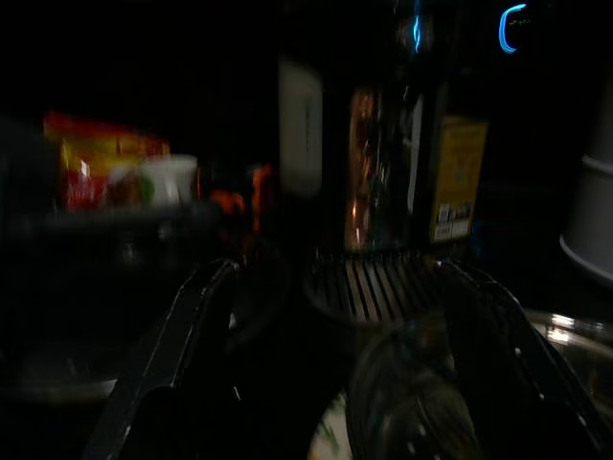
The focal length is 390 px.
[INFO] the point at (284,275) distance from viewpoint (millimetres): 376
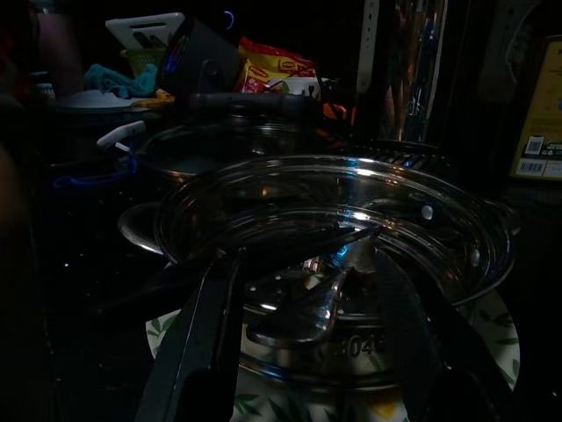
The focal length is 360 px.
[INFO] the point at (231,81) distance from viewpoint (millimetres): 642
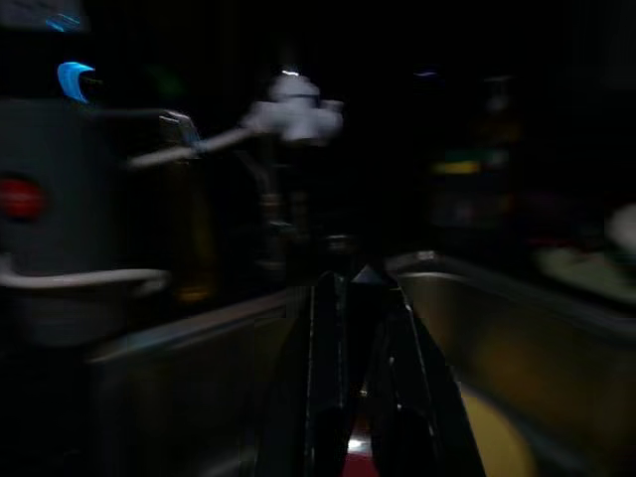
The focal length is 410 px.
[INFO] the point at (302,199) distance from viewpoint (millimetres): 535
